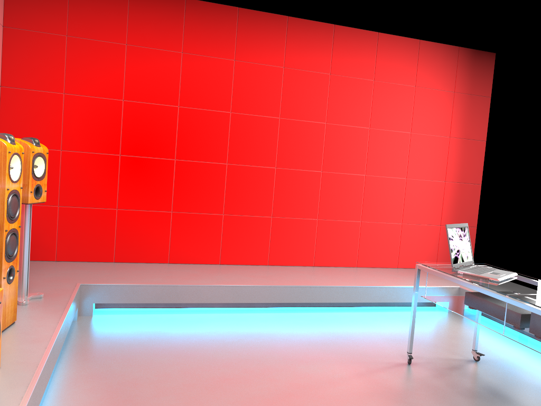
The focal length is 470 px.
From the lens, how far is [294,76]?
4.69 meters

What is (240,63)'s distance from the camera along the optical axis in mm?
4536

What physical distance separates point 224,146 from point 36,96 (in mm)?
1702

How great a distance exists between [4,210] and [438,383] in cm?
267

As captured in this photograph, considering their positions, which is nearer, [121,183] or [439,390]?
[439,390]

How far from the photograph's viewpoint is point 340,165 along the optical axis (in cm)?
492

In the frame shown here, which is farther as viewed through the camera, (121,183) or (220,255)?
(220,255)

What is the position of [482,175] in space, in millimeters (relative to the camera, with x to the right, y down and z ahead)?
(2447, -321, 5417)

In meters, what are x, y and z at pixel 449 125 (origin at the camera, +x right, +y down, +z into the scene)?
(2.00, -0.87, 5.24)

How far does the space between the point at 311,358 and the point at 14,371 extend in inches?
70.0

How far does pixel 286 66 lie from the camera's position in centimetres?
467

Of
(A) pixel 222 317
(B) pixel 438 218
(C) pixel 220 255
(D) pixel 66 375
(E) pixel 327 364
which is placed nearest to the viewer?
(D) pixel 66 375

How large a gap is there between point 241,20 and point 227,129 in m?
1.05

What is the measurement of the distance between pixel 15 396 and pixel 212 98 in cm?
321

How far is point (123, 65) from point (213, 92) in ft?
2.75

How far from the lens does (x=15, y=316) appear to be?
262 cm

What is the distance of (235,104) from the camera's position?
456cm

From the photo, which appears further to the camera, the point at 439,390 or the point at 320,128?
the point at 320,128

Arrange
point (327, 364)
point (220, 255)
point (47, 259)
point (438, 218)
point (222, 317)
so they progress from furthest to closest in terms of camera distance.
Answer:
point (438, 218), point (220, 255), point (47, 259), point (222, 317), point (327, 364)

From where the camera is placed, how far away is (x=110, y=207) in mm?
4321

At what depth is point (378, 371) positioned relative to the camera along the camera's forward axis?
2.98 m

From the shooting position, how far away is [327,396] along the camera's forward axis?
8.51 ft

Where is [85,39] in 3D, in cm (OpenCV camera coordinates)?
(-164, -144, 414)
